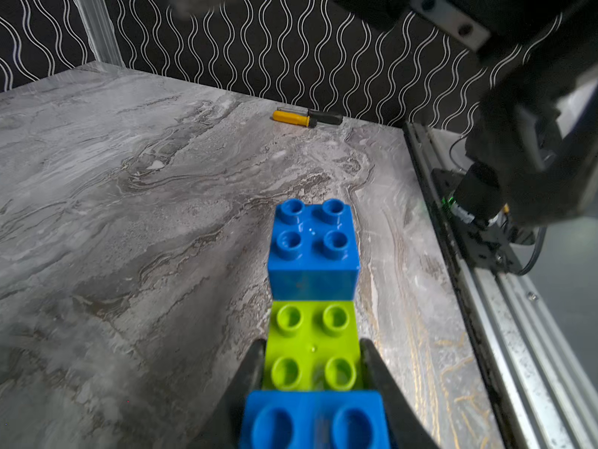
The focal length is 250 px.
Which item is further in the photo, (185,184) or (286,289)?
(185,184)

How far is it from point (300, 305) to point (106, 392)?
0.599ft

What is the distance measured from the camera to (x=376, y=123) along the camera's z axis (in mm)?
565

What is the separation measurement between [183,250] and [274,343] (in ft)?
0.726

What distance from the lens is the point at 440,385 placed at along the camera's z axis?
8.43 inches

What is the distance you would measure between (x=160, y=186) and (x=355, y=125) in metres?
0.401

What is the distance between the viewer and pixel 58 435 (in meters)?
0.173

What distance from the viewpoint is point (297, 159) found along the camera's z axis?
0.423 meters

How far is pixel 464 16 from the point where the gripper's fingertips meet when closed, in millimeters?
154

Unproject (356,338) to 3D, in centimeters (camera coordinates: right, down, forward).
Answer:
(2.0, 3.6, 8.6)

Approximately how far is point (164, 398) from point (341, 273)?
180 mm

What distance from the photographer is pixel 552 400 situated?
21.3 cm

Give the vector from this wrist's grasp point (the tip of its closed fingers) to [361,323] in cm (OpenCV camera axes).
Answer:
(5.5, 4.3, 14.5)

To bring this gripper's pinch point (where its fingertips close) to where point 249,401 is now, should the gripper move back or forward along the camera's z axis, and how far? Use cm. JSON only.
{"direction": "back", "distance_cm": 3.5}

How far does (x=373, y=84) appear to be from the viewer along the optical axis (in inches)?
21.88

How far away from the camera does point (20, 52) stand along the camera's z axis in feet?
1.531

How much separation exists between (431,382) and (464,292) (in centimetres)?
11.8

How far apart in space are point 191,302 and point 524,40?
285 mm

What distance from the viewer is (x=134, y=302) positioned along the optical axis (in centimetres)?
23.4

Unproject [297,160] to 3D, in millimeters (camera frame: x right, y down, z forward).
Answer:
(0, -102, 421)

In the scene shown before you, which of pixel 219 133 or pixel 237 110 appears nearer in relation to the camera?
pixel 219 133

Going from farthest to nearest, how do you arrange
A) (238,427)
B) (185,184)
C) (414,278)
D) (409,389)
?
1. (185,184)
2. (414,278)
3. (409,389)
4. (238,427)

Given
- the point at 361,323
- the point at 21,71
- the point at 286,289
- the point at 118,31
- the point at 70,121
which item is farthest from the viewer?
the point at 118,31

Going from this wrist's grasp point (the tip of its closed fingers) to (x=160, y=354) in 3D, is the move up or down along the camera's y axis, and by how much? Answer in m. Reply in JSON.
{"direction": "down", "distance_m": 0.048}

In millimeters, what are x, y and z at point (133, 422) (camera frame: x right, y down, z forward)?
(-108, 122, 180)

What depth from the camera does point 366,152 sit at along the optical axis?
470 mm

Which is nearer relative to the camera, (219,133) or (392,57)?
(219,133)
